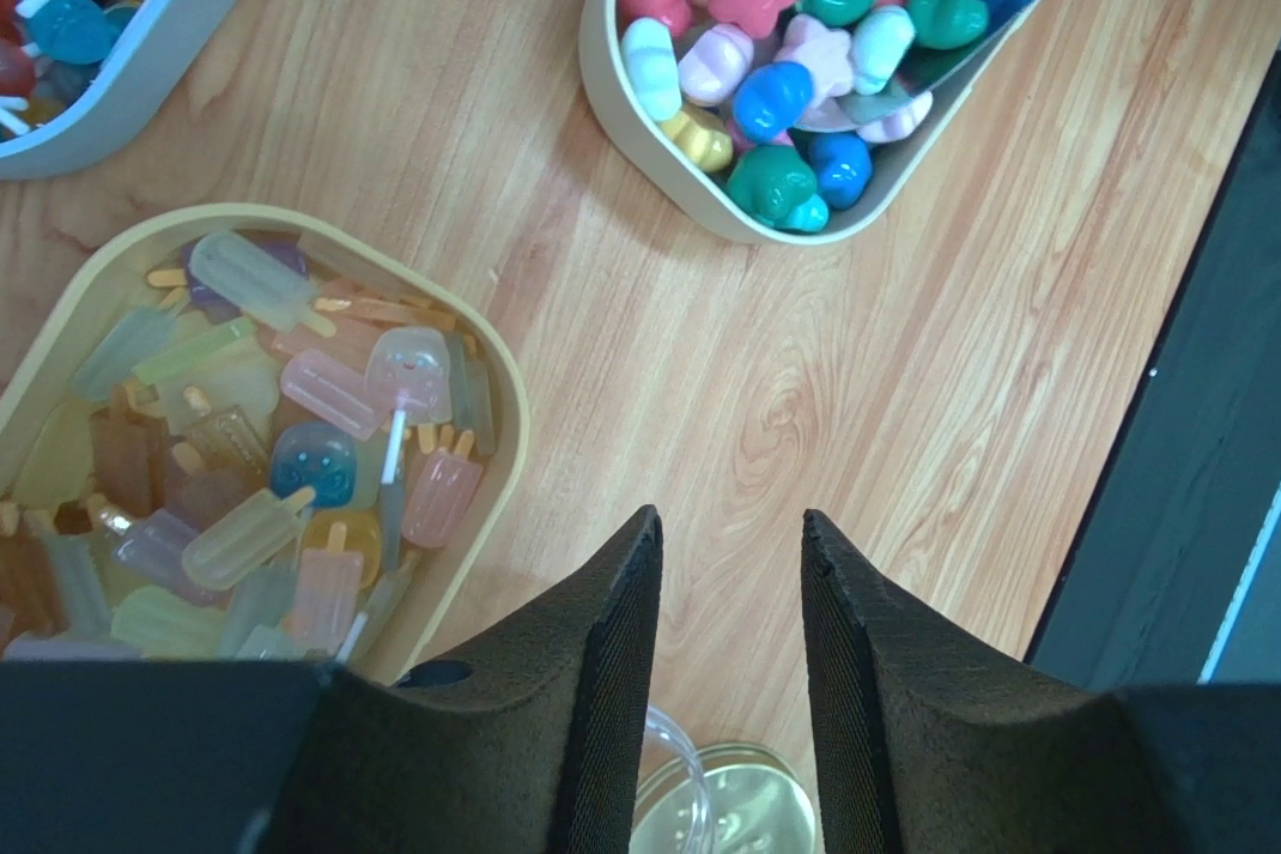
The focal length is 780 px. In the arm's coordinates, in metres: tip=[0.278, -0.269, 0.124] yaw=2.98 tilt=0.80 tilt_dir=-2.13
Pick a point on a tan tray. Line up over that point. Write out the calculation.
Tan tray: at (109, 289)
Going straight down, the gripper lands at: (599, 437)
Gap right in the picture ≈ -0.119 m
Gap up in the picture ≈ 0.044 m
Picture right, in the arm's axes = (cos(yaw), sin(yaw)) = (cos(2.98), sin(2.98)) = (-0.987, 0.161)
Picture up, in the arm's axes = (-sin(yaw), cos(yaw)) = (-0.161, -0.987)
Move = gap right * picture right + gap up * picture up = -0.119 * (-0.987, 0.161) + 0.044 * (-0.161, -0.987) = (0.110, -0.063) m
Target = tip + move = (0.278, -0.269) + (0.110, -0.063) = (0.388, -0.332) m
Distance to move = sqrt(0.110^2 + (-0.063)^2) = 0.127 m
Lined up to begin with (within 0.02 m)? 0.127 >= 0.02, so no
